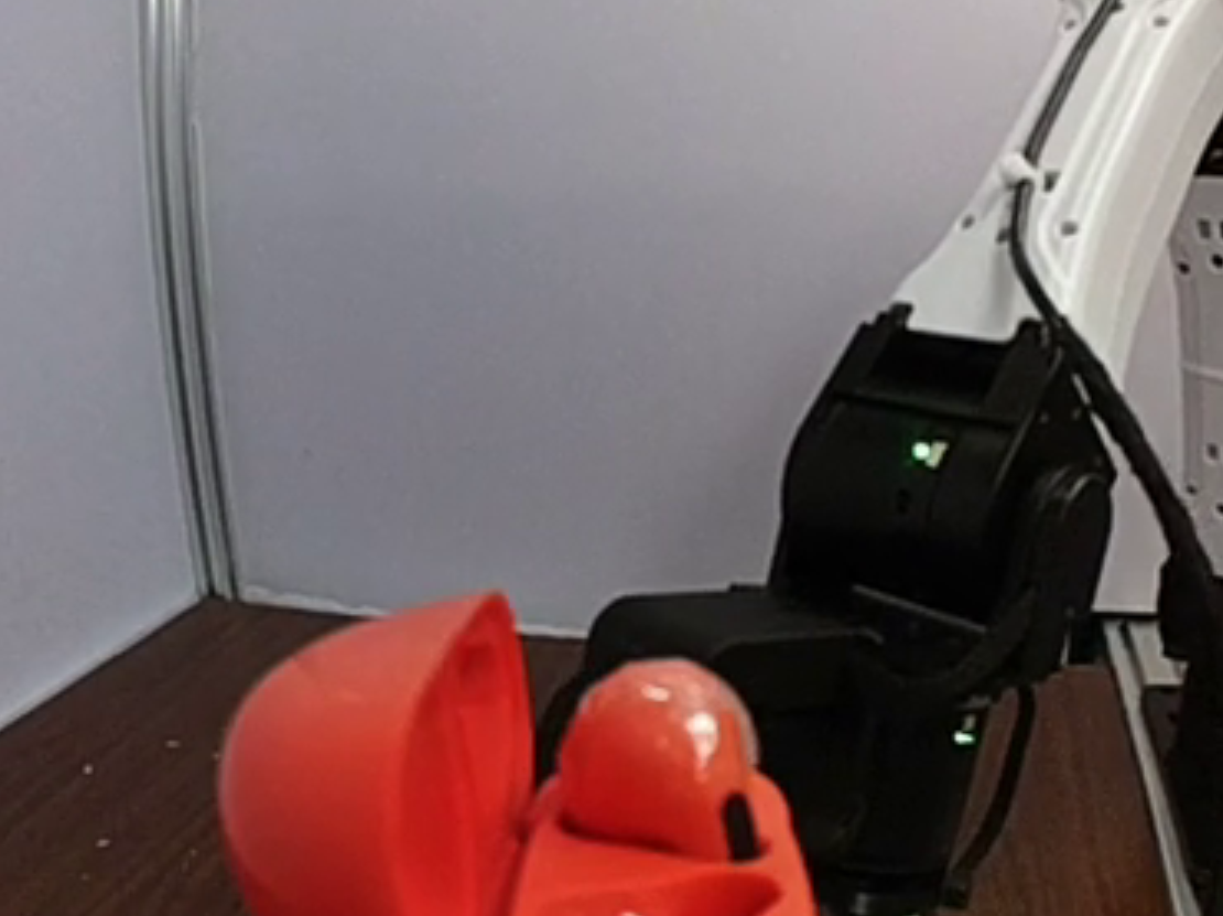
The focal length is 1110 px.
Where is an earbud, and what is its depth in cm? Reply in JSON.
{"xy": [656, 765], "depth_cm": 7.3}
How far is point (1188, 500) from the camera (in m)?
0.482
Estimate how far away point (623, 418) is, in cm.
81.7
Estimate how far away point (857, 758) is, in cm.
23.8
